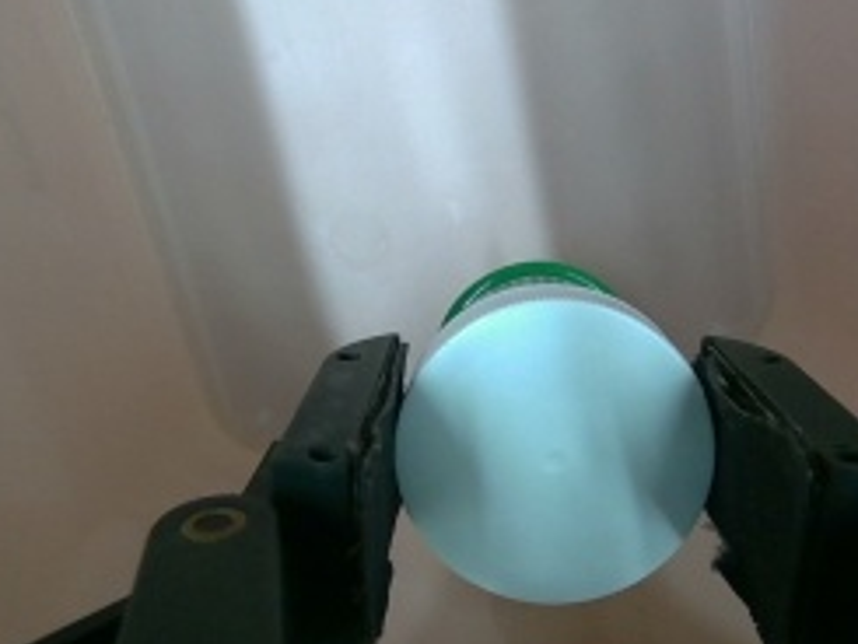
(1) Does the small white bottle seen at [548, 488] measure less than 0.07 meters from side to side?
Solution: Yep.
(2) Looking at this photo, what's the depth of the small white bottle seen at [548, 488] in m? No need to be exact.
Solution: 0.09
